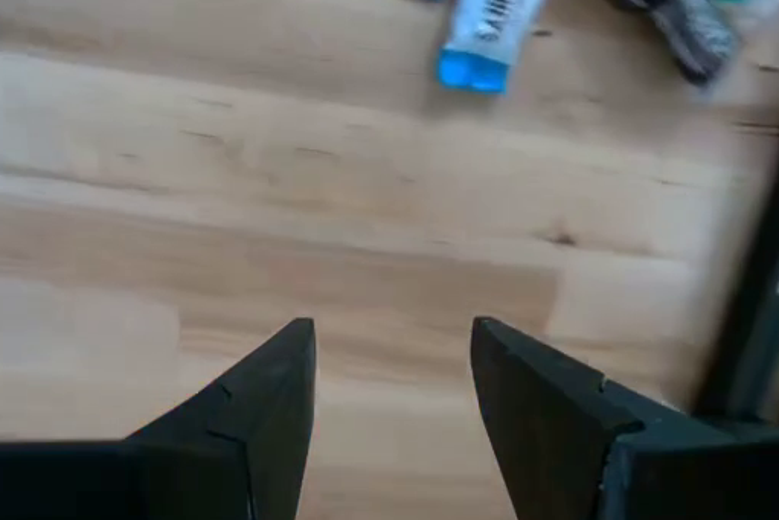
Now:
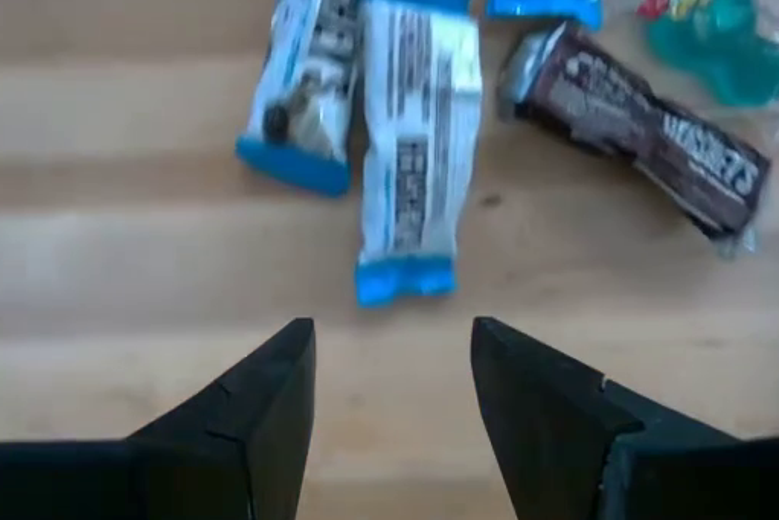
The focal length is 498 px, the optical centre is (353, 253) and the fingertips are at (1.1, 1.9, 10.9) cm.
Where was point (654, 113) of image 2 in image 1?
out of view
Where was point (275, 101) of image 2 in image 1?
out of view
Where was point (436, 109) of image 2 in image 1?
out of view
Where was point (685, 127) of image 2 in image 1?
out of view
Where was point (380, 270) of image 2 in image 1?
[458, 58]
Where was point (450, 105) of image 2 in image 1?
out of view
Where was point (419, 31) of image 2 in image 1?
out of view
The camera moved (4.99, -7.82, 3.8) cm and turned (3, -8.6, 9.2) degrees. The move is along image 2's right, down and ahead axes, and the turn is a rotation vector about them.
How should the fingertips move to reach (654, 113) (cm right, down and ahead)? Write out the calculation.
Same point in image 1: out of view, so can't triangulate
Depth by eye ≈ 13.9 cm
Right of the camera = (x - centre x) · depth / focal length = (654 - 353) · 13.9 / 498 = 8.4 cm
Down from the camera = (y - centre y) · depth / focal length = (113 - 253) · 13.9 / 498 = -3.9 cm
Offset = (right, down, depth) - fingertips = (8.4, -3.9, 13.9) - (1.1, 1.9, 10.9) = (7.3, -5.8, 3.0) cm
Would the fingertips close on that exact spot? no
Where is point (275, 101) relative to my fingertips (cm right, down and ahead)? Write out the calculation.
Same point in image 1: out of view, so can't triangulate
Depth by eye ≈ 14.0 cm
Right of the camera = (x - centre x) · depth / focal length = (275 - 353) · 14.0 / 498 = -2.2 cm
Down from the camera = (y - centre y) · depth / focal length = (101 - 253) · 14.0 / 498 = -4.3 cm
Offset = (right, down, depth) - fingertips = (-2.2, -4.3, 14.0) - (1.1, 1.9, 10.9) = (-3.3, -6.2, 3.1) cm
Would the fingertips close on that exact spot? no
